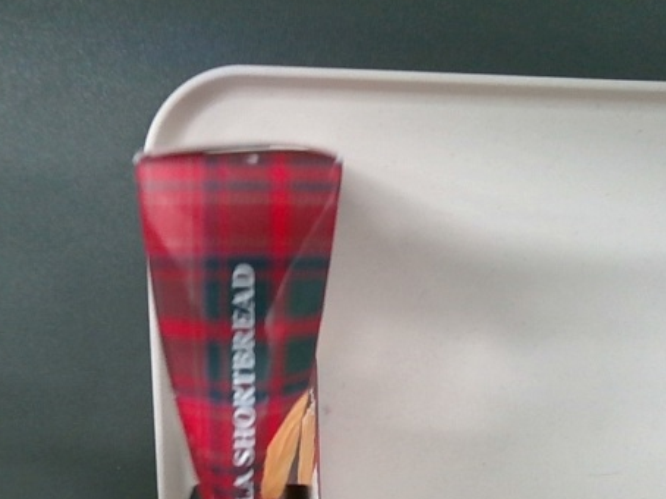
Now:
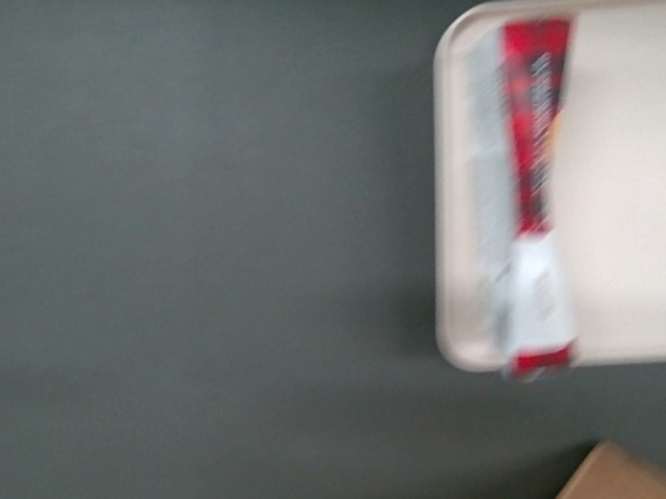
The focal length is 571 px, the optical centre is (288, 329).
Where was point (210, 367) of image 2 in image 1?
out of view
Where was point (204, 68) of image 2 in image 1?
out of view
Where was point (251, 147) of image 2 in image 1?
out of view
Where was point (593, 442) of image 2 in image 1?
out of view
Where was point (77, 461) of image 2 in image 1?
out of view
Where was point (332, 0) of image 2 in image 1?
out of view
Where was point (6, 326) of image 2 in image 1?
out of view
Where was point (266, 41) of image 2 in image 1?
out of view
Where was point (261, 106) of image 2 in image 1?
out of view
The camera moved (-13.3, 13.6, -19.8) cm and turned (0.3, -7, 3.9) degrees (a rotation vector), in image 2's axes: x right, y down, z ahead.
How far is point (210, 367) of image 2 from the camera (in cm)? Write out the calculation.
Match in image 1: out of view, so can't triangulate
Depth ≈ 48.1 cm
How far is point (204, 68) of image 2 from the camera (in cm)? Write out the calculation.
Match in image 1: out of view, so can't triangulate
Depth ≈ 41.9 cm
